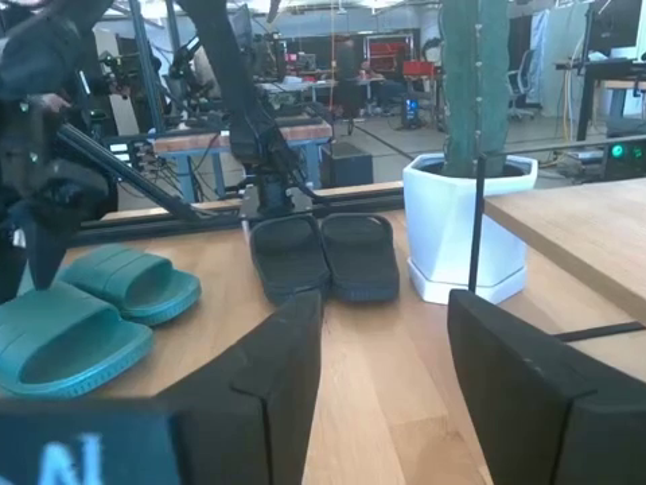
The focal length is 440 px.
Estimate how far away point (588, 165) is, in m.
3.33
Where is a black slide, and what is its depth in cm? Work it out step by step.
Location: (357, 233)
Edges: (328, 263), (393, 253)
Apparent span = √((393 - 328)² + (263 - 253)²) = 66 px
True span ≈ 8.1 cm
Depth = focal length · true span / apparent span = 440 · 8.1 / 66 = 54.0 cm
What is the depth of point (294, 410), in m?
0.07
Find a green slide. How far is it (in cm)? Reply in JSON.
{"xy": [127, 276], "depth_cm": 45.8}
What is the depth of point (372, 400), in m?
0.34
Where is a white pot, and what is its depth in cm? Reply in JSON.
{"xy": [438, 196], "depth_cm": 42.4}
